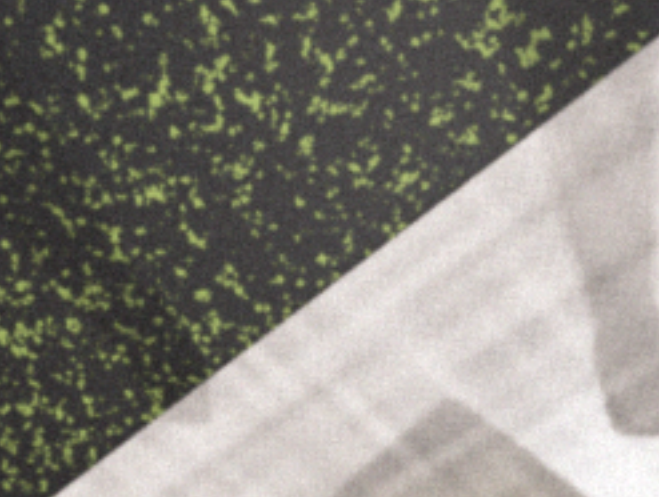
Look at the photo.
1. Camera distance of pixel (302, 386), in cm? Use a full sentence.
The distance from the camera to pixel (302, 386) is 12.8cm.
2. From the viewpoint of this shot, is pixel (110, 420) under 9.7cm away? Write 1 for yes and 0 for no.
0
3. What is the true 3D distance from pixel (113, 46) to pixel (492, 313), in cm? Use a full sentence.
Measured in 3D, the distance from pixel (113, 46) to pixel (492, 313) is 6.5cm.
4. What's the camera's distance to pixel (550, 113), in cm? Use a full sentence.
The estimated depth of pixel (550, 113) from the camera is 10.7cm.
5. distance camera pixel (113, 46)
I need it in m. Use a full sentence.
In this image, the depth of pixel (113, 46) is roughly 0.109m.
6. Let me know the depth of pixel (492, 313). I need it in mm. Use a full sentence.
The camera sees pixel (492, 313) at a depth of 120mm.
